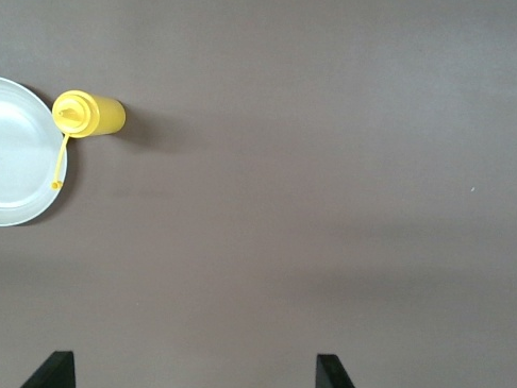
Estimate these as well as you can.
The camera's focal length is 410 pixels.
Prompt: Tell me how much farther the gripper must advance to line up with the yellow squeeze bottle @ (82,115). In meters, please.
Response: about 0.260 meters

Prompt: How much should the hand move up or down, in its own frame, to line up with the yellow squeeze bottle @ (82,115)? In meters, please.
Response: 0.128 meters up

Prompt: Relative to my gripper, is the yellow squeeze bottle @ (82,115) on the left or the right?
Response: left

